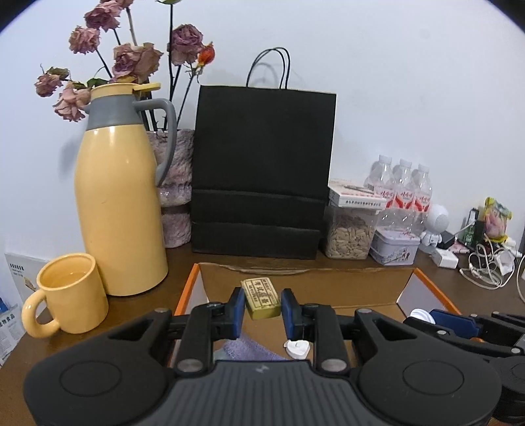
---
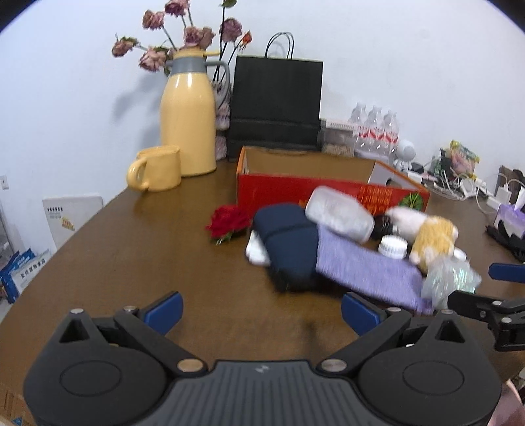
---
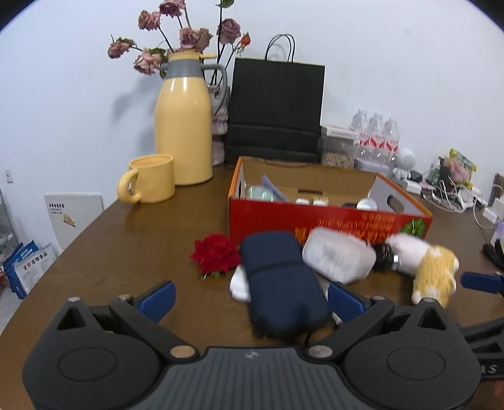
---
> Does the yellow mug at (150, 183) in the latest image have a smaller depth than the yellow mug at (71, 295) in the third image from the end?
no
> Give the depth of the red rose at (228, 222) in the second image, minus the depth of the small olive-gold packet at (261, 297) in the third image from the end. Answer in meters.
0.145 metres
